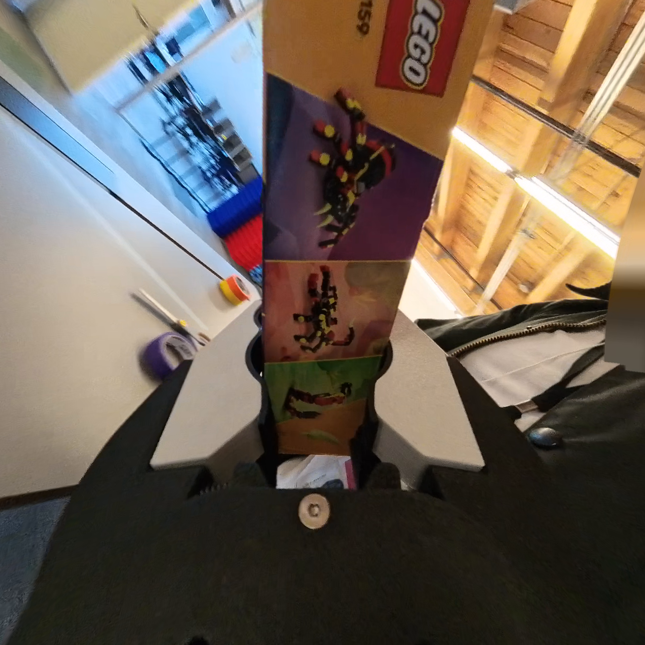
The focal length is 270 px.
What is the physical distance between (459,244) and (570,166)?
2.95 metres

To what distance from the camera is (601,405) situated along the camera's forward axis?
0.25 meters

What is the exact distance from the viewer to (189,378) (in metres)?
0.08

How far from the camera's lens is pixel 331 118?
0.212 ft

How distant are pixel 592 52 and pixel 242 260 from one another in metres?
4.16

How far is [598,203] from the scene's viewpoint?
2.38 meters

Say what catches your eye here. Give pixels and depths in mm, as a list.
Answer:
- toy box [349, 209]: 74 mm

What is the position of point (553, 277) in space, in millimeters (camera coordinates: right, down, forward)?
(2495, -487, 2919)

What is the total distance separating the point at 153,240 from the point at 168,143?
4.70m

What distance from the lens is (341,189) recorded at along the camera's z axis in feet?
0.24

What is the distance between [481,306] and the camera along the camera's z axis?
397.0cm

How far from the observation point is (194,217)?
12.225 feet

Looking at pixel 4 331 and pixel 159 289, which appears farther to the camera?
pixel 159 289

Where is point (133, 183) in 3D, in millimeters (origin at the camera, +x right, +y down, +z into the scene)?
(-497, -364, 710)

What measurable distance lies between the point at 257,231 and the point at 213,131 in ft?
4.63

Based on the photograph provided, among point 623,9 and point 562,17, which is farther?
point 562,17

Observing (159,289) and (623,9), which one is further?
(623,9)

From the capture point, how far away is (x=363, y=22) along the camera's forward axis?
57 mm
